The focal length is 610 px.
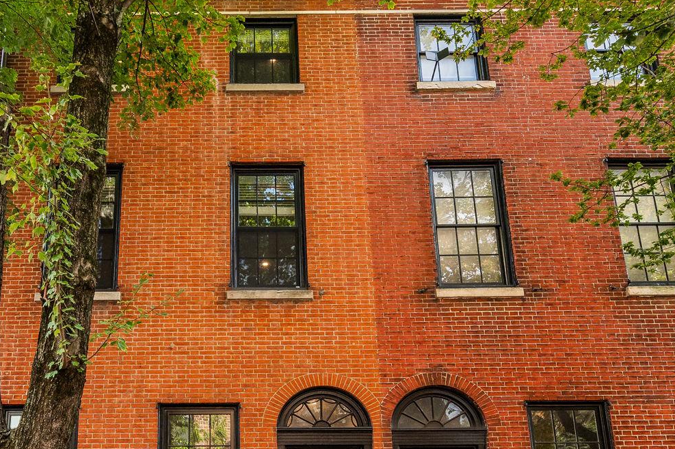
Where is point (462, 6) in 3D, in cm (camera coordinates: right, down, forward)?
(192, -355, 1108)

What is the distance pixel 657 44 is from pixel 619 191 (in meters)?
2.74

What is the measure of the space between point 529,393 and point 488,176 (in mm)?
3340

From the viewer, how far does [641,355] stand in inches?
377

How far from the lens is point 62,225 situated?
16.1ft

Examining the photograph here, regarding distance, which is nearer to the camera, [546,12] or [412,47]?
[546,12]

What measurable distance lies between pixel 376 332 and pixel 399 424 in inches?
51.6

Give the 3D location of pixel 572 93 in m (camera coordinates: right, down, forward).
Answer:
(3.57, -2.02, 10.92)

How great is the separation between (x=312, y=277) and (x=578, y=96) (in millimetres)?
5235

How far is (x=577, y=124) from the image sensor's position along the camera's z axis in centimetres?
1064

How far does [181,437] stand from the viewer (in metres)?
8.09

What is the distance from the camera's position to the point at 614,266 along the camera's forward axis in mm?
9975

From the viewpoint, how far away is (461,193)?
33.2 feet

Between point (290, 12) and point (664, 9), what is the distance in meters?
5.12

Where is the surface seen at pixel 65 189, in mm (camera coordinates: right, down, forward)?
(-2387, -311, 5072)

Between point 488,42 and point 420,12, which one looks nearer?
point 488,42

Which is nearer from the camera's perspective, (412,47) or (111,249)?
(111,249)

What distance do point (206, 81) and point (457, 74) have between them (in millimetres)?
4196

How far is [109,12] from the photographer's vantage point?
19.6 feet

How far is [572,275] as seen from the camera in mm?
9806

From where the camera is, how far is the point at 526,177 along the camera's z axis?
1024 centimetres
